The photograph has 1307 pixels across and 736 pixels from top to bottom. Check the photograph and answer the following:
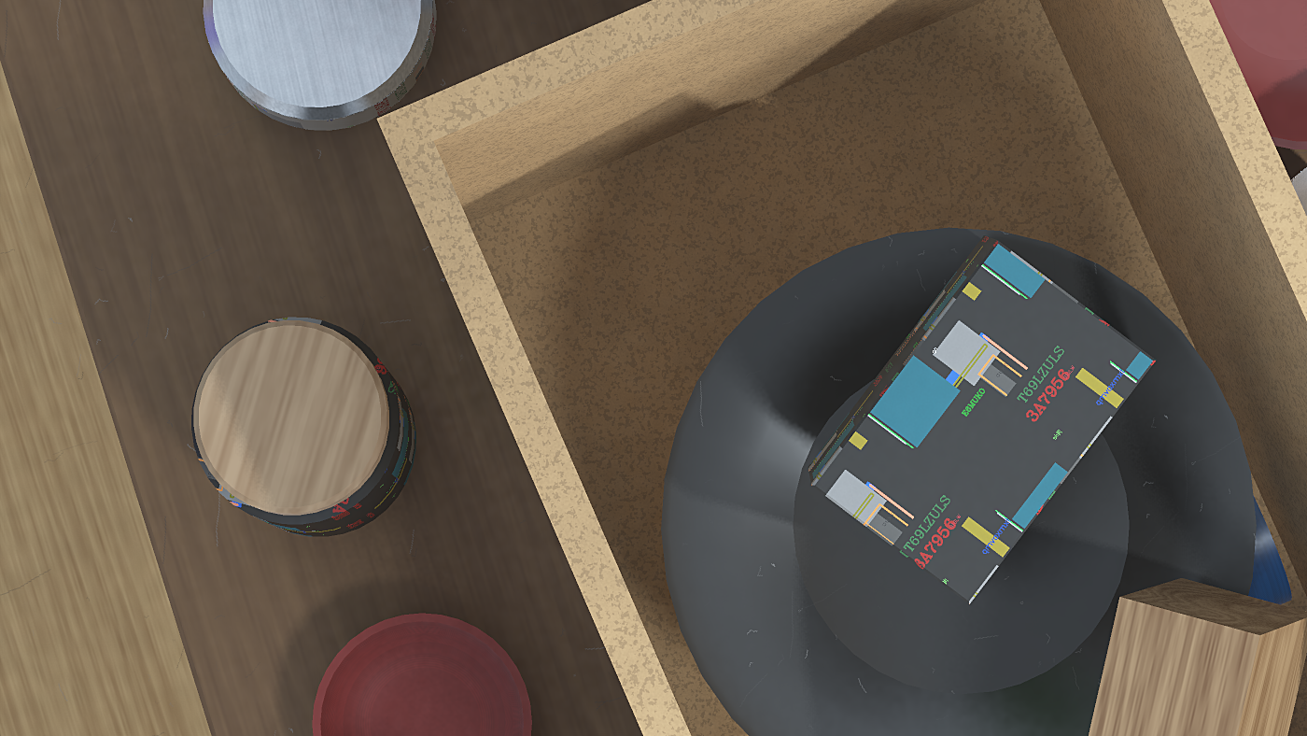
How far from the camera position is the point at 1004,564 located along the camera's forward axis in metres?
1.34

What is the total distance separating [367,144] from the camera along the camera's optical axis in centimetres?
145.7

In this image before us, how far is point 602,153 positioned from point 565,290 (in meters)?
0.06

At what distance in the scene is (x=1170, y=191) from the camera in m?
1.36

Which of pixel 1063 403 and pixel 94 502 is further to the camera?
pixel 94 502

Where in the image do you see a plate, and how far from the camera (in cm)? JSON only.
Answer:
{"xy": [860, 608], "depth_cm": 135.4}

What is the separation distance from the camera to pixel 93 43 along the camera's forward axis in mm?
1461

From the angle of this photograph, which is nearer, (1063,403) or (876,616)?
(1063,403)

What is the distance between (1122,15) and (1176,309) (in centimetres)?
17.1

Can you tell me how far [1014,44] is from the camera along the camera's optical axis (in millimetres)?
1458

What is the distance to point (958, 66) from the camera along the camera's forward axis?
1457mm

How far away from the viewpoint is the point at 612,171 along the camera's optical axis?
4.769 ft

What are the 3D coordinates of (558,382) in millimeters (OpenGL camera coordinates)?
(-35, -5, -1447)

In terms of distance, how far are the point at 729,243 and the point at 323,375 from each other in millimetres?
197

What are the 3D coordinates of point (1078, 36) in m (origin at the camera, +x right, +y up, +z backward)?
(0.155, 0.121, -1.411)

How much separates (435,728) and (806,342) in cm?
21.4

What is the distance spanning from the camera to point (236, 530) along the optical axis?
1445 mm

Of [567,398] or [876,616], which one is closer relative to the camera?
[876,616]
